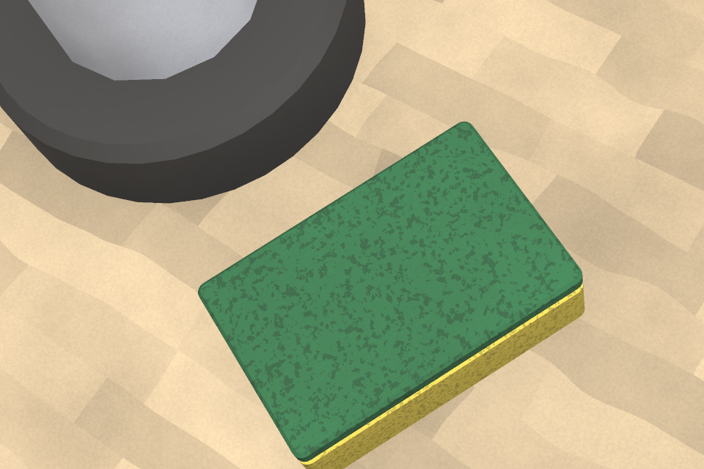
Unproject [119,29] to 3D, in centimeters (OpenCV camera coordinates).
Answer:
(-6.1, -5.4, 36.3)

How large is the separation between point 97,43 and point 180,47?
0.074 ft

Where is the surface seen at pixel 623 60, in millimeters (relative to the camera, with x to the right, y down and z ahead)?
(79, -51, 402)

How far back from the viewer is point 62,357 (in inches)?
15.65

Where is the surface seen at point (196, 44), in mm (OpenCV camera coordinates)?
(-43, -52, 378)

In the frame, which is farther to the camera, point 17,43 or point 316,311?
point 17,43

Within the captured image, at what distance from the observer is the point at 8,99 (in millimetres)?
394

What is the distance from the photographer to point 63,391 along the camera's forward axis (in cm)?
39.3

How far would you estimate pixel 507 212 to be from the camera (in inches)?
14.14

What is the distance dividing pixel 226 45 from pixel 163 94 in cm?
2.2

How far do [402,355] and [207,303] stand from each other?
55 millimetres

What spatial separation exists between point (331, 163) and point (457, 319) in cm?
7.8

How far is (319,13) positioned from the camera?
38.6cm

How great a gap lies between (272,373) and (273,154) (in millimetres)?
74

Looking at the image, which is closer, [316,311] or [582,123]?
[316,311]

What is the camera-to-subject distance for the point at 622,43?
1.328ft

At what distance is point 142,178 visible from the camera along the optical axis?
391mm

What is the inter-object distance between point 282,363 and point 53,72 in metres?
0.11

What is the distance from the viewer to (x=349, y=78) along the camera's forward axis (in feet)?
1.34

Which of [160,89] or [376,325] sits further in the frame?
[160,89]

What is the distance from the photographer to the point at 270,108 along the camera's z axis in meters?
0.38
